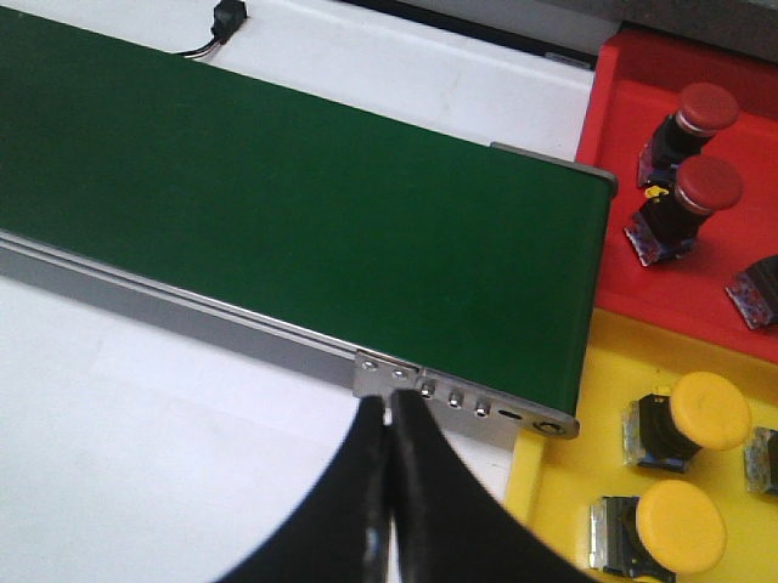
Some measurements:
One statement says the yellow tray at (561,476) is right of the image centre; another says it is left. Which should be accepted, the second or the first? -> the first
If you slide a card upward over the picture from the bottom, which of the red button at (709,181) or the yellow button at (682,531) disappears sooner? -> the yellow button
